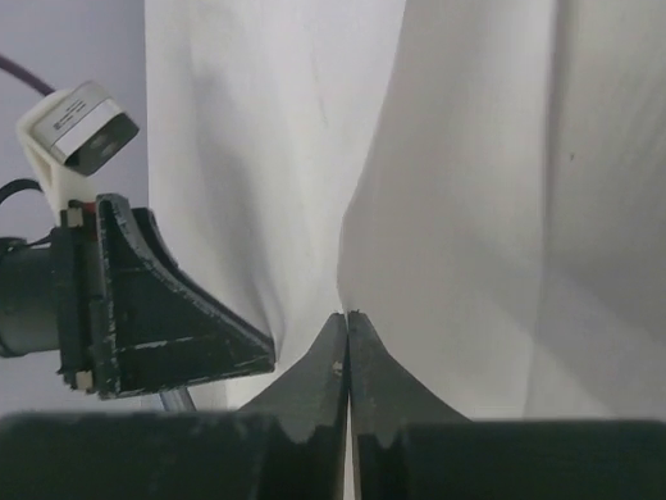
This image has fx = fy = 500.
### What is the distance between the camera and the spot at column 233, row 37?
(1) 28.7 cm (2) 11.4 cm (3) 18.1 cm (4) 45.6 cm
1

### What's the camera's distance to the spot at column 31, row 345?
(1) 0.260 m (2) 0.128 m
1

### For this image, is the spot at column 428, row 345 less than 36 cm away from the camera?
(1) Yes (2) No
1

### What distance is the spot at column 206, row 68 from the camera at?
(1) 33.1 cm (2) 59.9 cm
1

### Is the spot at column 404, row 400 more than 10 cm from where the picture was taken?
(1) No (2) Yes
1

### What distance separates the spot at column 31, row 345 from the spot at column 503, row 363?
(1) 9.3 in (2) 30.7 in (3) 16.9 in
1

